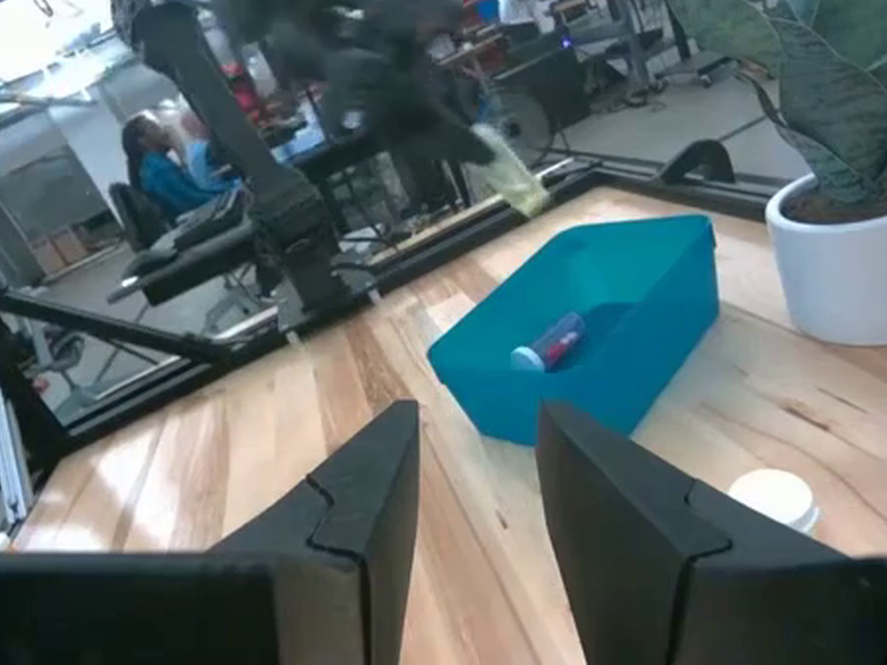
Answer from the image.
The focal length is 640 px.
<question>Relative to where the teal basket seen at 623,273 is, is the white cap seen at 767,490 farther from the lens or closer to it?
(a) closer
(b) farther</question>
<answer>a</answer>
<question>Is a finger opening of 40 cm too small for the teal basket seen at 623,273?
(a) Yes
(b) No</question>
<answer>b</answer>
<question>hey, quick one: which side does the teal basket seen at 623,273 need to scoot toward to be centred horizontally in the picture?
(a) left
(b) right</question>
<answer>a</answer>
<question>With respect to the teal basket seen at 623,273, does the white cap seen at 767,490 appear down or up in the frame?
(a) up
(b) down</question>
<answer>b</answer>
